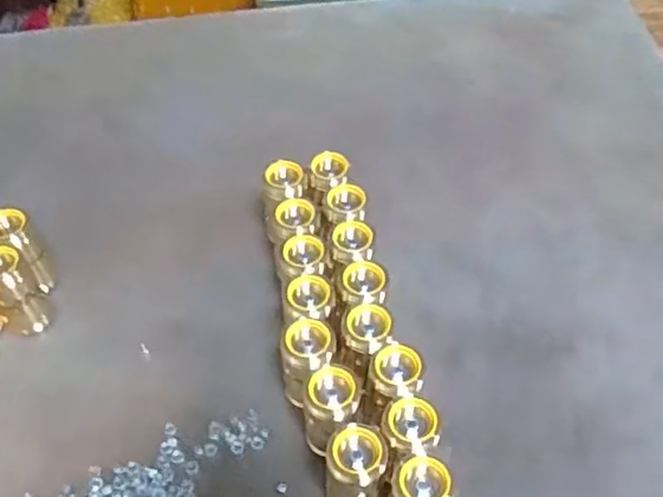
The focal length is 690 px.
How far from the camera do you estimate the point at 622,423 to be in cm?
42.5

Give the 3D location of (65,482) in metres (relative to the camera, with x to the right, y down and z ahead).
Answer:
(-0.157, 0.138, 0.392)

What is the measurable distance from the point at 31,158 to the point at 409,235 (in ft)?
1.05

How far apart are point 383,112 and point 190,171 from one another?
0.17 m

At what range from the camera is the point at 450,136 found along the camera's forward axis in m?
0.57

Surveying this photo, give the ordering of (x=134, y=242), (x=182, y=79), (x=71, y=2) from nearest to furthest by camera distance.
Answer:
(x=134, y=242)
(x=182, y=79)
(x=71, y=2)

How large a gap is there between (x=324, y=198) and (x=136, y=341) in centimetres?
15.8

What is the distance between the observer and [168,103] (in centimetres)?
58.1

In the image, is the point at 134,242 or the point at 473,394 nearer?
the point at 473,394

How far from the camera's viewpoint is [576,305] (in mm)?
480

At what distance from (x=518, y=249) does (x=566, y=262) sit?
0.04 metres

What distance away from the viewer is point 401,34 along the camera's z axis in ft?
2.14

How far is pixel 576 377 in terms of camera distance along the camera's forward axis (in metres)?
0.45

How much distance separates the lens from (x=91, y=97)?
0.60 meters

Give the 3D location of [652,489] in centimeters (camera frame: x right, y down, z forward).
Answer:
(18.8, 14.2, 40.1)

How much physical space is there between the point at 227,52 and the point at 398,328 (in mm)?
307

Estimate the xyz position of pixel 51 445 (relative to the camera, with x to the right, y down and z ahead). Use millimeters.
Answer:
(-171, 120, 407)

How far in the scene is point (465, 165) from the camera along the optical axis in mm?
550

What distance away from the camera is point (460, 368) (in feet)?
1.48

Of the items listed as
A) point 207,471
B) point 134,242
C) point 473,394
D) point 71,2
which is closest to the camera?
point 207,471

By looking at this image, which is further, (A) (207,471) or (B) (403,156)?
(B) (403,156)

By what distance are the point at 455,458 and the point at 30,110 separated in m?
0.46
